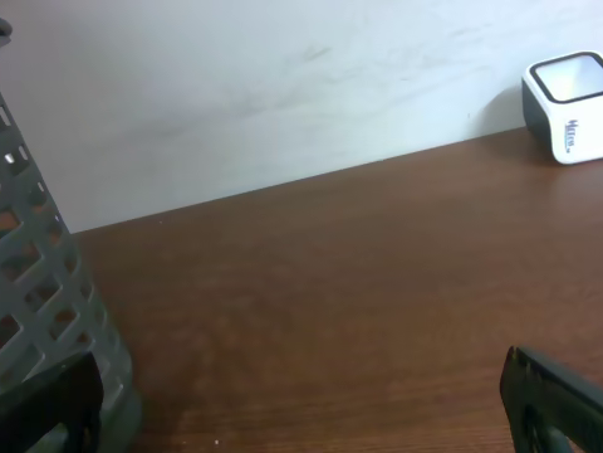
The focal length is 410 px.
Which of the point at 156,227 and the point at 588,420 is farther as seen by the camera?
the point at 156,227

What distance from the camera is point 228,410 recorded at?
0.999ft

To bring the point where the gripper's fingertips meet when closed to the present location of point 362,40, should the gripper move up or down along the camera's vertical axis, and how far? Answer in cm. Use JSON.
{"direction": "up", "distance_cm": 27.5}

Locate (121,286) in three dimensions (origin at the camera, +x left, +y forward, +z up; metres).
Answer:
(0.227, 0.513, -0.075)

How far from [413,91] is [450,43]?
2.83 inches

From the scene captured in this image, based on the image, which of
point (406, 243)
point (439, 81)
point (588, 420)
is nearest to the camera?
point (588, 420)

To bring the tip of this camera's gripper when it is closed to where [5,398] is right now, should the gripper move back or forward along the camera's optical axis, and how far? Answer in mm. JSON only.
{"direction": "back", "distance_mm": 25}

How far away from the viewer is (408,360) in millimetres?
296

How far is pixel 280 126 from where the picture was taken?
600 millimetres

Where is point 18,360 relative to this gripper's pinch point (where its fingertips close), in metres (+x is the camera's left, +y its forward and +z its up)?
(0.151, 0.122, -0.038)

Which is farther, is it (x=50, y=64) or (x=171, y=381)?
(x=50, y=64)

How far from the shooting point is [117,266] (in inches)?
22.28

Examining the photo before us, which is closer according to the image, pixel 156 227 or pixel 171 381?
pixel 171 381

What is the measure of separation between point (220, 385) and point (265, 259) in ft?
0.547

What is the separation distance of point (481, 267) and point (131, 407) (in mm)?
308

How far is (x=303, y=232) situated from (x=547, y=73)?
1.122 feet

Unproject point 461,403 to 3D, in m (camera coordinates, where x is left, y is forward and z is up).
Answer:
(-0.102, 0.257, -0.112)

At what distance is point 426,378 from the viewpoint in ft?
0.918

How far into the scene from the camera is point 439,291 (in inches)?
13.63

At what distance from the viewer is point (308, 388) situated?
0.301 meters

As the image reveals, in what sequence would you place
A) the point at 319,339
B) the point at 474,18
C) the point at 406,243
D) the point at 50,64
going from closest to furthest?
the point at 319,339, the point at 406,243, the point at 474,18, the point at 50,64

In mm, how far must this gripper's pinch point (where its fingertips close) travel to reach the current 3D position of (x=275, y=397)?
229

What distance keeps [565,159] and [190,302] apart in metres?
0.440

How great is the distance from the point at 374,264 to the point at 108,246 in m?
0.441

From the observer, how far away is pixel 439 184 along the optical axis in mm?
498

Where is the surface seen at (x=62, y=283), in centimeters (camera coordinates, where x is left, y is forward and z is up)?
(15.2, 25.7, -3.6)

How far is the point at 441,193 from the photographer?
47.9 cm
